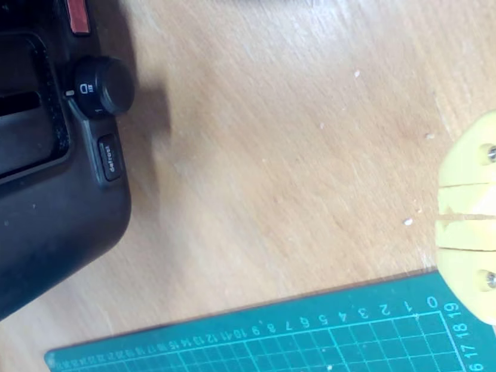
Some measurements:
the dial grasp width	38 millimetres
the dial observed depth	259 millimetres
